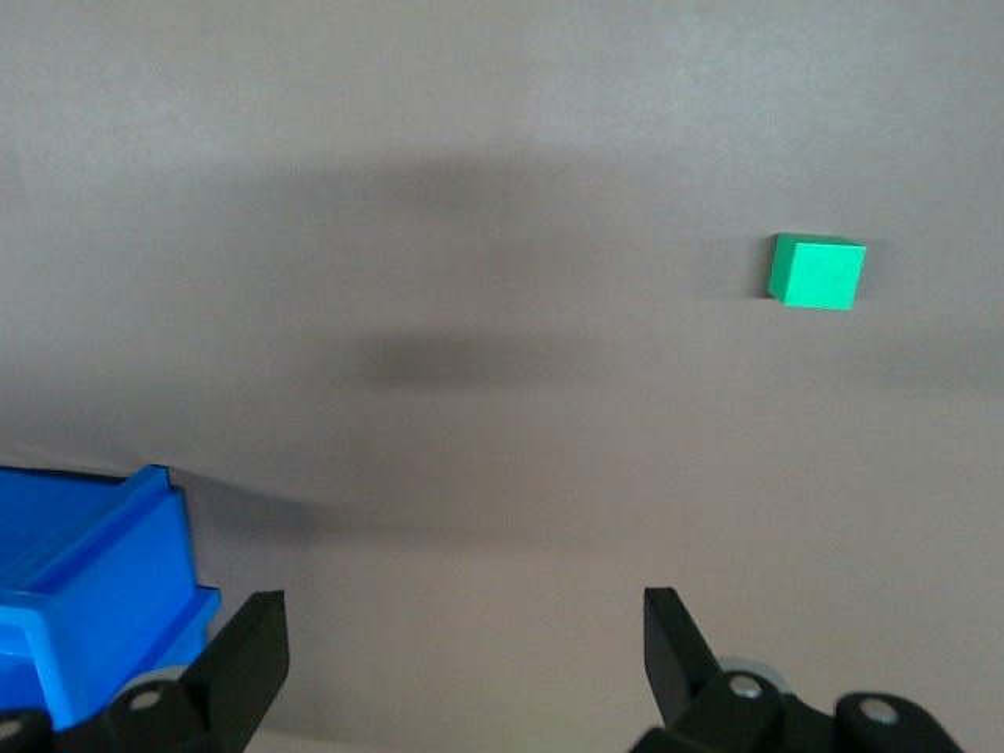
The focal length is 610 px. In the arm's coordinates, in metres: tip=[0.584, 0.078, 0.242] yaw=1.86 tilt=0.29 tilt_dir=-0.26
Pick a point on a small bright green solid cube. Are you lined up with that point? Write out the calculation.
Small bright green solid cube: pixel (818, 267)
Going straight down, the gripper lands at: (542, 338)
Gap right in the image ≈ 0.149 m
Gap up in the image ≈ 0.054 m
Image right, in the arm's axes = (cos(yaw), sin(yaw)) = (cos(1.86), sin(1.86)) = (-0.285, 0.958)
Image up, in the arm's axes = (-sin(yaw), cos(yaw)) = (-0.958, -0.285)
Move = gap right × image right + gap up × image up = 0.149 × (-0.285, 0.958) + 0.054 × (-0.958, -0.285) = (-0.094, 0.127) m
Target = tip + move = (0.584, 0.078) + (-0.094, 0.127) = (0.490, 0.205) m
Length of the move = √((-0.094)² + 0.127²) = 0.158 m
Lined up (within 0.02 m)? 0.158 ≥ 0.02, so no
